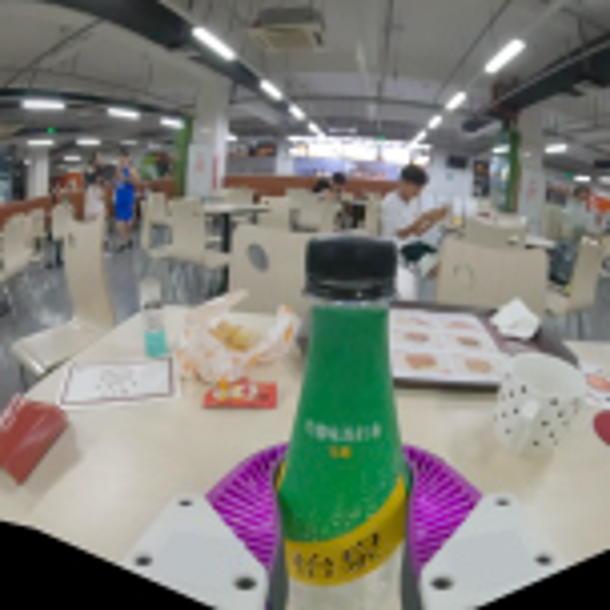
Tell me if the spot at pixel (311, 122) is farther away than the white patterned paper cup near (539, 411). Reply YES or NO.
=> YES
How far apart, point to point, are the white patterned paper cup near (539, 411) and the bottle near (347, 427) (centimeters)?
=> 26.2 cm
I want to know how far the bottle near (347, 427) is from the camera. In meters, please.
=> 0.090 m
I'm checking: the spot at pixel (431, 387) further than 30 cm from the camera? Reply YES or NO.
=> YES
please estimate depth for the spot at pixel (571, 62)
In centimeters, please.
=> 250.1 cm
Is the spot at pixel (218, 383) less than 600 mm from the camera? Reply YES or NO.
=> YES
